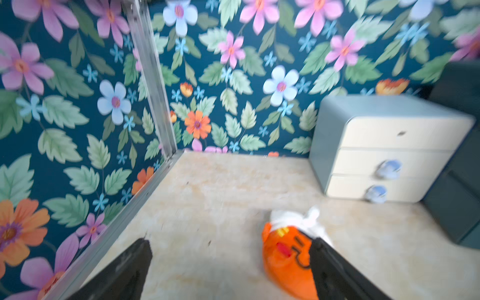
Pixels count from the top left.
Prompt: Project the fingertip-to-drawer seen at (430, 133) vector onto the approach axis: how long is it? Roughly is fine.
Response: Roughly 7 inches.

Prompt: The drawer seen at (430, 133) right of the gripper?
Response: Yes.

